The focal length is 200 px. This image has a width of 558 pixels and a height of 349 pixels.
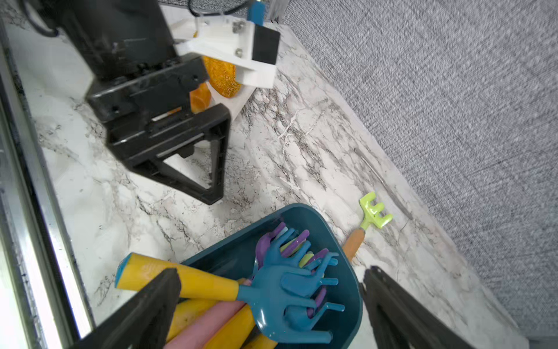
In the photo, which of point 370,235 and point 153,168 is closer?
point 153,168

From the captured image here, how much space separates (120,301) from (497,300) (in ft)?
2.794

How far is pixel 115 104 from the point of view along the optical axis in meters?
0.110

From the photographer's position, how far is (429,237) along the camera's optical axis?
518mm

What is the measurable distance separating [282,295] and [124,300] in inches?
6.79

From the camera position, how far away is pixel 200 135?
13.4 centimetres

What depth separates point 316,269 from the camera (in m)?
0.256

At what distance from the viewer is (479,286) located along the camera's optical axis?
1.685ft

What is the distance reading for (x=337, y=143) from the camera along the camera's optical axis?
53.5cm

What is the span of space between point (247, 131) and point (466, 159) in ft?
1.860

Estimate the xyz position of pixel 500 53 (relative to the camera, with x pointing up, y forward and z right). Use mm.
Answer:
(234, 423, 497)

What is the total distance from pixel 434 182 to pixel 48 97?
0.847 metres

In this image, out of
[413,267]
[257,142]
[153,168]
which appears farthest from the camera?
[413,267]

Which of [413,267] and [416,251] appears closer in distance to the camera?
[413,267]

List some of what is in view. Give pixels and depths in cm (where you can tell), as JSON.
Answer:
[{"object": "blue rake", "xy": [272, 293], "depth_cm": 21.9}, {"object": "storage box", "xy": [230, 256]}, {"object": "light green rake", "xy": [372, 213], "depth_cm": 44.0}]

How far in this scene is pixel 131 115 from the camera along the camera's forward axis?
0.394 ft

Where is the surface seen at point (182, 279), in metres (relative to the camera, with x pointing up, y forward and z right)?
(-0.085, 0.162, -0.074)

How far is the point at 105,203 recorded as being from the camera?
0.804ft
